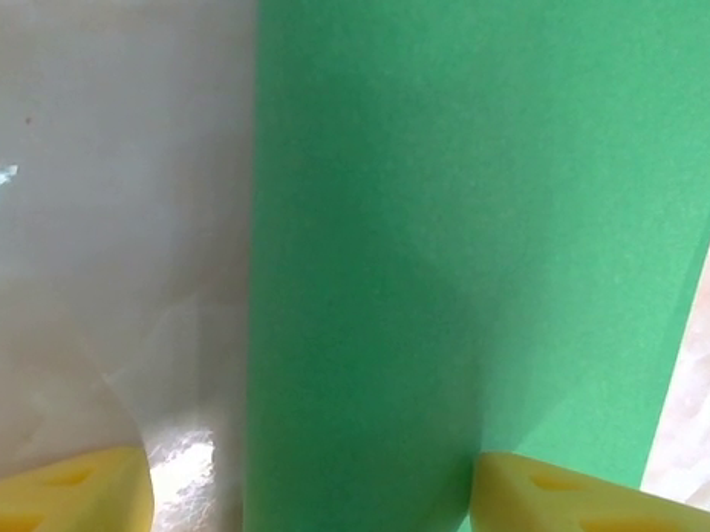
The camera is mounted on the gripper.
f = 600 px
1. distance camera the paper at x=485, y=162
Approximately 92 mm.
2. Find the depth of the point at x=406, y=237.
Approximately 91 mm.
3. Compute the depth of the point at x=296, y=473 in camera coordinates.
Approximately 97 mm.
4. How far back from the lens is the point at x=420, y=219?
Approximately 91 mm.
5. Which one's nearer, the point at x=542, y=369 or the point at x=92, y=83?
The point at x=92, y=83.
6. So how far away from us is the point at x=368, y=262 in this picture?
Approximately 90 mm.
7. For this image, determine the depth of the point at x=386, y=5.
Approximately 79 mm.
